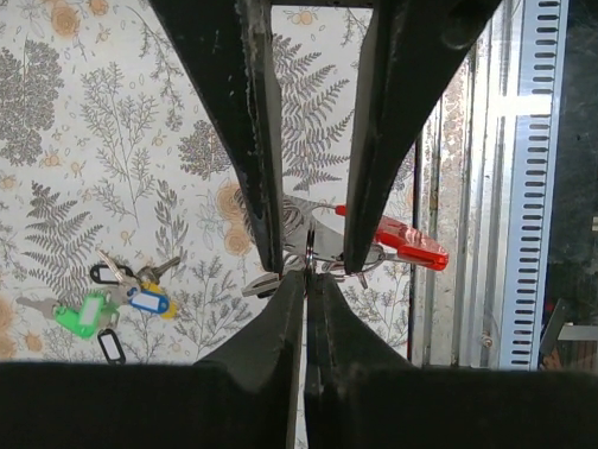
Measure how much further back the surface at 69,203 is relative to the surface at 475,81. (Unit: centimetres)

6.7 cm

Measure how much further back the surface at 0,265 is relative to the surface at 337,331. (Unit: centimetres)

43.0 cm

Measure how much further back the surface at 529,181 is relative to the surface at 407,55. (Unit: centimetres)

35.6 cm

